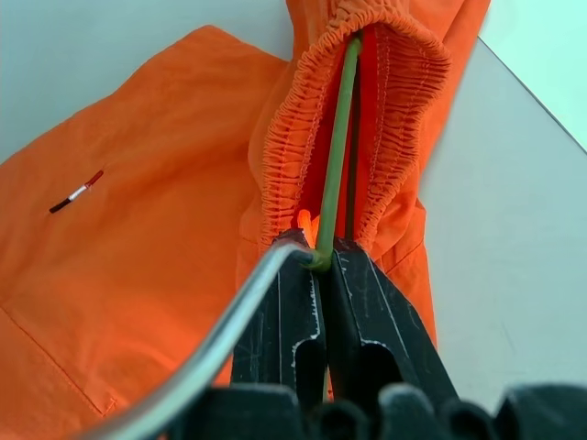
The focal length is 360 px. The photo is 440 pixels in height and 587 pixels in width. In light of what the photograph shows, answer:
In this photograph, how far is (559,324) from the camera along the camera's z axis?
226 mm

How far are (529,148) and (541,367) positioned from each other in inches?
5.62

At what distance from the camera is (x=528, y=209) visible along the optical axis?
0.785 feet

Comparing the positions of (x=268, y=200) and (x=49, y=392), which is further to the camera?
(x=49, y=392)

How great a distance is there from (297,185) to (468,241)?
0.163 meters

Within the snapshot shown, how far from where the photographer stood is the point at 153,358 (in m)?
0.206

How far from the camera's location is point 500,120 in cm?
24.9

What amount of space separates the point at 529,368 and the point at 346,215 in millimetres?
182

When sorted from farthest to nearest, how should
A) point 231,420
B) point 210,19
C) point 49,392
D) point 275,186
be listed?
point 210,19 > point 49,392 > point 275,186 > point 231,420

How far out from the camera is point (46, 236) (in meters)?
0.227

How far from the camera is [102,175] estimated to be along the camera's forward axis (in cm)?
23.5

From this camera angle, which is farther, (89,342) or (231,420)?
(89,342)

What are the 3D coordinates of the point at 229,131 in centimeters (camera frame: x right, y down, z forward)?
(-3.9, -5.9, 24.1)

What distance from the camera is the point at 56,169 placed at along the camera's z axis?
239mm

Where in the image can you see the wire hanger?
(337, 155)

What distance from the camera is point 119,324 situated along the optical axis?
0.689ft

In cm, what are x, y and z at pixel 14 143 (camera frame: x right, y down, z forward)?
(-19.1, -5.3, 24.8)

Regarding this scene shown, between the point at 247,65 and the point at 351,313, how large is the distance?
0.757 ft
